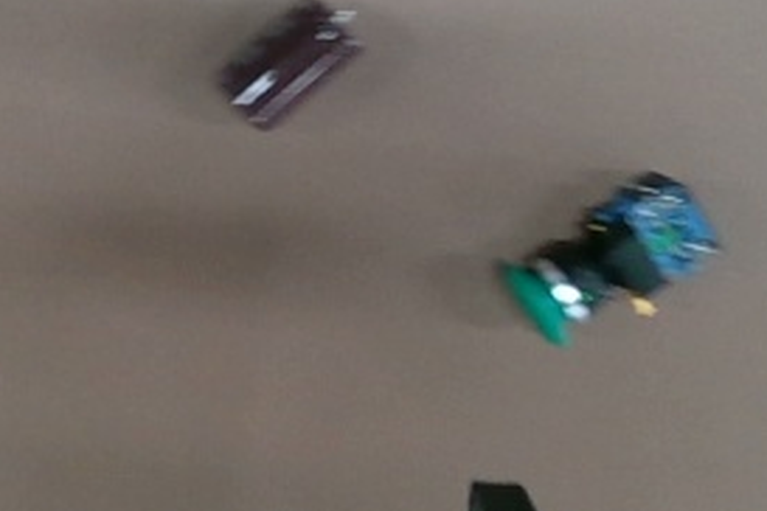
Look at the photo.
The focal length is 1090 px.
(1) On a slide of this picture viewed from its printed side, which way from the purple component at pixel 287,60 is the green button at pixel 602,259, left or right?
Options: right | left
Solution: right
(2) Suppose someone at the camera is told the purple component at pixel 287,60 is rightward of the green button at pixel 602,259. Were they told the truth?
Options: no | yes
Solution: no
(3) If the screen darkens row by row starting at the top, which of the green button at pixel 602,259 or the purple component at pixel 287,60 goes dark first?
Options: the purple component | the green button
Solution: the purple component
